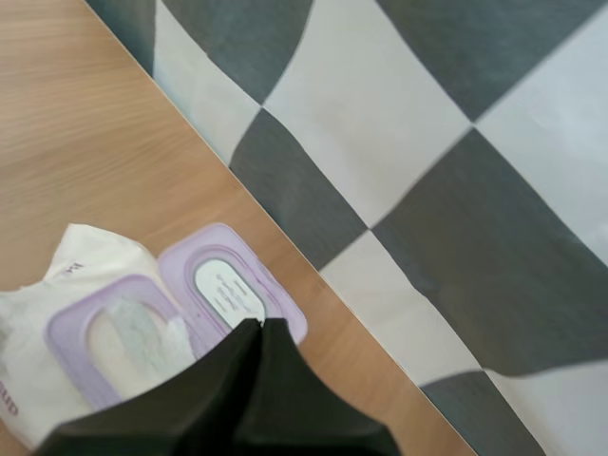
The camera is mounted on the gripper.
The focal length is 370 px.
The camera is 0.310 metres above the table.
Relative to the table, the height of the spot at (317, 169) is 0.077 metres.
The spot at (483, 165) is 0.207 metres above the table.
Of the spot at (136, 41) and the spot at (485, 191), the spot at (485, 191) is higher.
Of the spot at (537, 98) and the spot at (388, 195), the spot at (388, 195) is lower.
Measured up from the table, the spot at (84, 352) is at 0.076 metres.
